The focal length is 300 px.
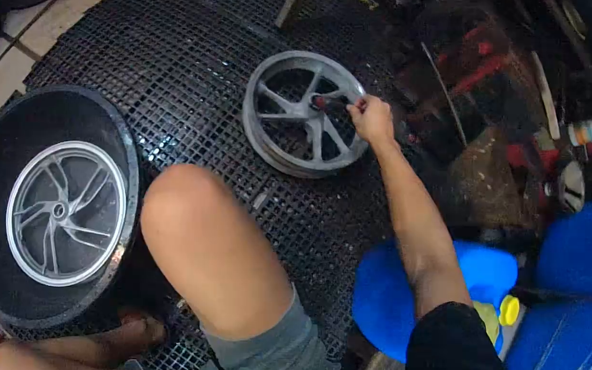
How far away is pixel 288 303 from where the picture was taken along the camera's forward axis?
13.31 inches

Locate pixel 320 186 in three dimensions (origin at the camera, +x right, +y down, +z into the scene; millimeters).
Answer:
(72, 3, 871)

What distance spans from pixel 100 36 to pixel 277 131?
2.288 ft

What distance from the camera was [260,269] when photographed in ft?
1.013

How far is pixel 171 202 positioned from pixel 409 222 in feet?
1.018

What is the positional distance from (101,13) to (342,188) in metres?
1.046

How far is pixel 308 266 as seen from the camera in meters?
0.822

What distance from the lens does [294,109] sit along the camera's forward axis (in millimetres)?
773

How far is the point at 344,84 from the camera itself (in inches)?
32.45

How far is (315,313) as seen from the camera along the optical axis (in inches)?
31.44

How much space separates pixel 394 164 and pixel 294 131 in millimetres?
426

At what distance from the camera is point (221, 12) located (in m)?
0.896

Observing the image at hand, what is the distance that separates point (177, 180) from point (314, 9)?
1.034m

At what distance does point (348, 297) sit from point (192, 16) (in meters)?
1.044

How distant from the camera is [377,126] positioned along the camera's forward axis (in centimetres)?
52.9

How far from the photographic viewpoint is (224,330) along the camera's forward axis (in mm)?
305

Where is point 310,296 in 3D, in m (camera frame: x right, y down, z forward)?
(0.048, 0.313, 0.803)

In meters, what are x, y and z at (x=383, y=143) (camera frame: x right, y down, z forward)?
(0.158, -0.075, 0.511)
